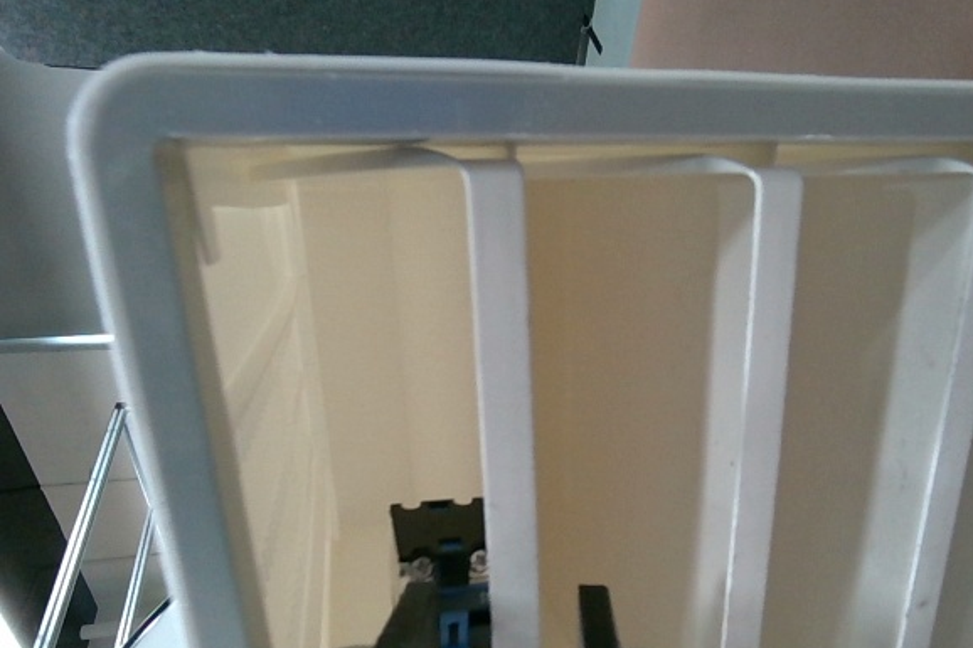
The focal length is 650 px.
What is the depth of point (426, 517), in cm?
18.7
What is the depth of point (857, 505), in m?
0.22
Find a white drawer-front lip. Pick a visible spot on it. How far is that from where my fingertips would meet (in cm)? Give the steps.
Where the fingertips would meet: pixel (503, 644), depth ≈ 16.4 cm
White drawer-front lip: pixel (502, 409), depth ≈ 14.4 cm
Ahead = object depth − fingertip depth = 14.4 − 16.4 = -2.0 cm
Right of the fingertips ≈ 0.1 cm
Down from the fingertips ≈ -6.0 cm
Distance = √(ahead² + right² + down²) = √((-2.0)² + 0.1² + (-6.0)²) = 6.3 cm
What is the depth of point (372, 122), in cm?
11.3
